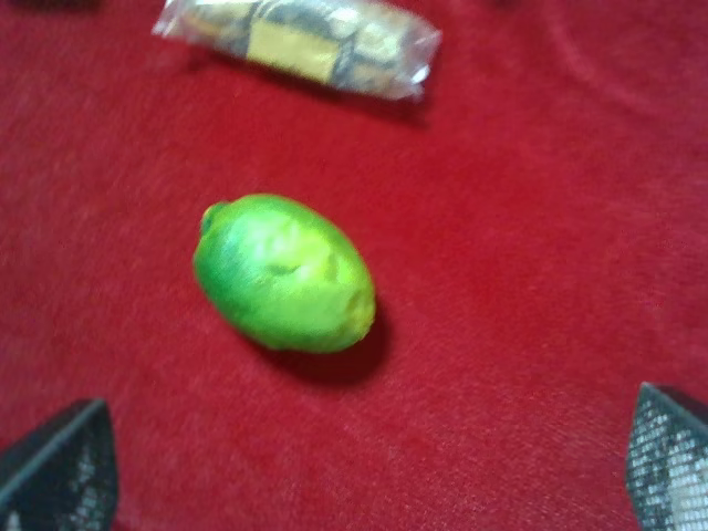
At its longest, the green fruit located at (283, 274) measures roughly 89 millimeters.
